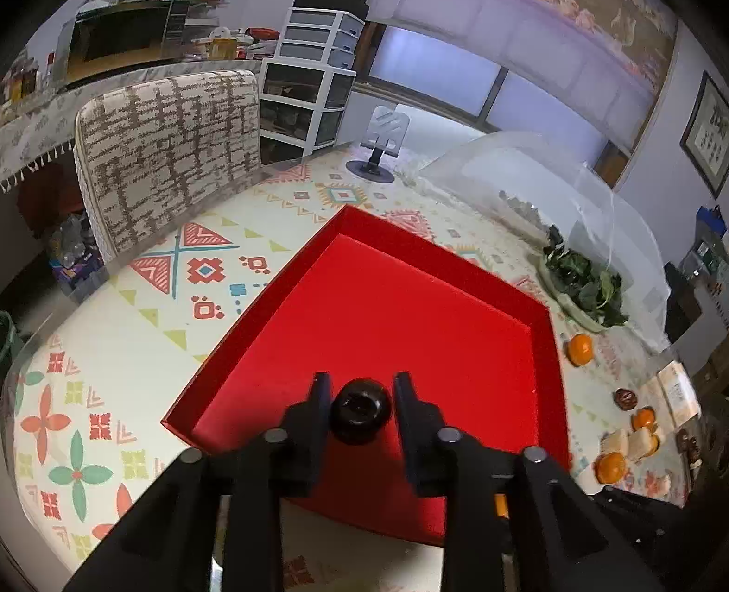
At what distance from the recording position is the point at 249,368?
0.515 feet

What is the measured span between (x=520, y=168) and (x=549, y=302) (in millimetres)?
268

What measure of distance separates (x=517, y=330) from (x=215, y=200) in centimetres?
35.0

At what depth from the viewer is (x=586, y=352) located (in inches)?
9.61

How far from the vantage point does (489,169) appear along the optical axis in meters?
0.435

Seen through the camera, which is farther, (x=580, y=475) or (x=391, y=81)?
(x=391, y=81)

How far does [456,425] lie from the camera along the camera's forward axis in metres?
0.171

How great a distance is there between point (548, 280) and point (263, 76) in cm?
147.1

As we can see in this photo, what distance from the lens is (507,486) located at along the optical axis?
0.207 ft

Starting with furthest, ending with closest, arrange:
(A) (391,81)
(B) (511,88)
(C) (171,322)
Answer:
(A) (391,81), (B) (511,88), (C) (171,322)

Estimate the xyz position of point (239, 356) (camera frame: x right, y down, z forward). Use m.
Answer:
(-0.075, 0.036, 0.157)

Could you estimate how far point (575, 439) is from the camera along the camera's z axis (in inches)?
7.43

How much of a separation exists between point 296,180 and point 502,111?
140.0 centimetres

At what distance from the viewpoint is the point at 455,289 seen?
0.896 ft

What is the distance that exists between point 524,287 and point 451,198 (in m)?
0.191

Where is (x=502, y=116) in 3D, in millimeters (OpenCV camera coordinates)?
(721, -951, 1152)

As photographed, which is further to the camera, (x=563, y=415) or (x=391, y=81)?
(x=391, y=81)

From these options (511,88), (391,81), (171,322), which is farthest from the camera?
(391,81)

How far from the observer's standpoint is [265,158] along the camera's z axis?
133.6 cm

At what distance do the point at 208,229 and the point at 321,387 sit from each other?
0.685 ft

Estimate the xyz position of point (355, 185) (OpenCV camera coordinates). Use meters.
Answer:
(-0.012, -0.154, 0.378)

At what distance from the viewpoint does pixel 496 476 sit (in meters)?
0.063
